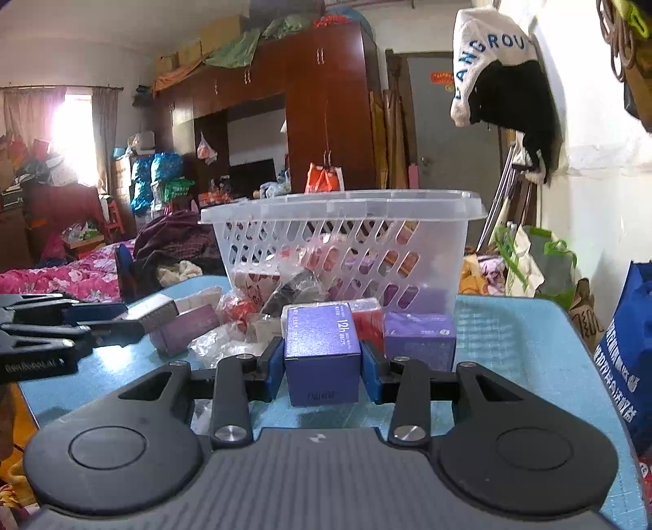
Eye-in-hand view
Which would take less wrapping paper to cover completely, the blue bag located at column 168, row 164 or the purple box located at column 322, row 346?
the purple box

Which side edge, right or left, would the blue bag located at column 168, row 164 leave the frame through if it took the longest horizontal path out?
right

